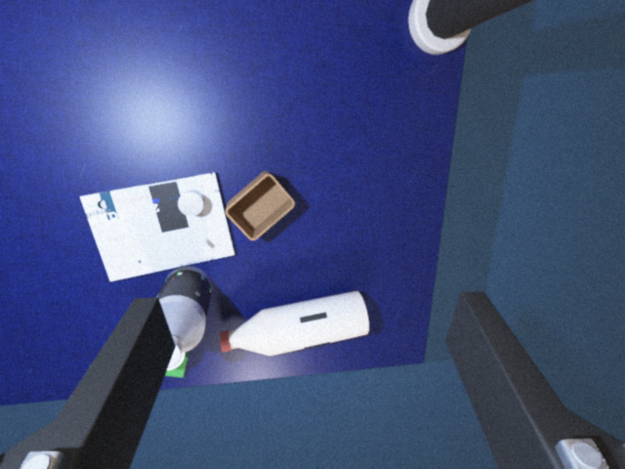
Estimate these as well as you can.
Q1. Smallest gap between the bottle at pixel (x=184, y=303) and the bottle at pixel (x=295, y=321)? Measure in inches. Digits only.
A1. 1.6

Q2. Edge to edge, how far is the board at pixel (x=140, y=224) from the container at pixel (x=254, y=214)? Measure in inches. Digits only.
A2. 0.2

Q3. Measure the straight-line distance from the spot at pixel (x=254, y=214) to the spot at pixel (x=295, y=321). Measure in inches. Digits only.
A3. 6.6

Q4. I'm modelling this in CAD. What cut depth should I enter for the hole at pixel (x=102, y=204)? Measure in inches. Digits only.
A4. 0.4

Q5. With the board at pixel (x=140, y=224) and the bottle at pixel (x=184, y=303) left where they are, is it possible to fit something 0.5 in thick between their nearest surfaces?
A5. No.

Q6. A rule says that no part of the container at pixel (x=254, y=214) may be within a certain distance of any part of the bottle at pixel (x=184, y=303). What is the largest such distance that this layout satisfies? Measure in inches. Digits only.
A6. 3.6

